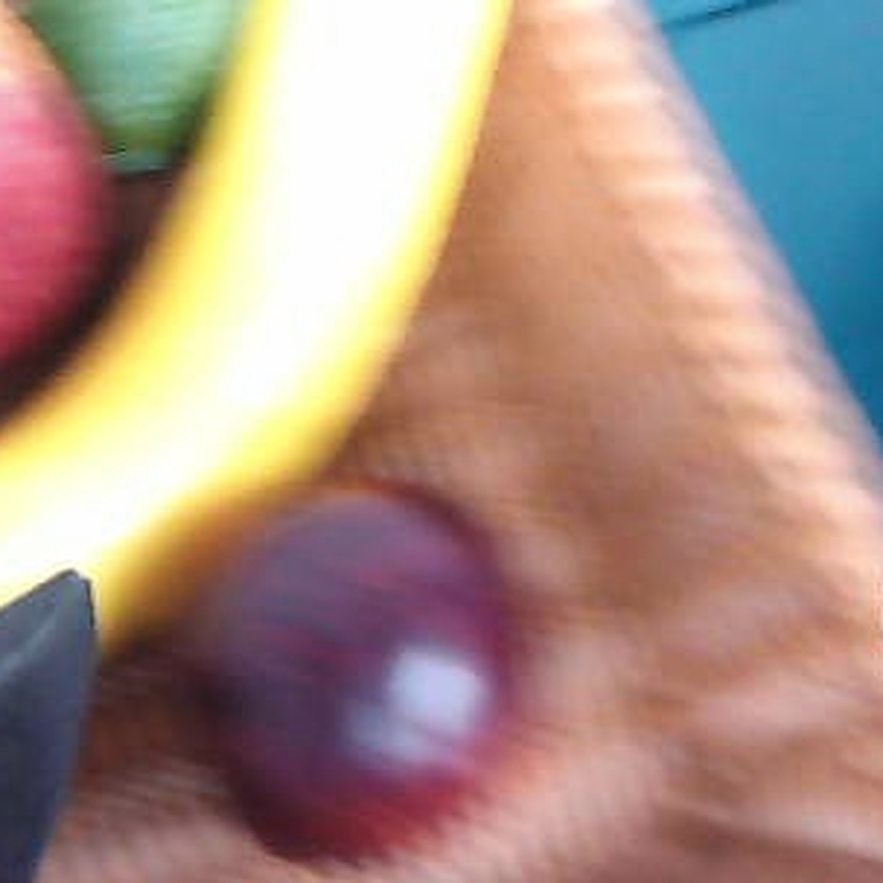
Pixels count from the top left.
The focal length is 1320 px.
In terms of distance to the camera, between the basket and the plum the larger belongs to the basket.
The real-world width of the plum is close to 4.6 cm.
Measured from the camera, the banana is 23.0 cm away.
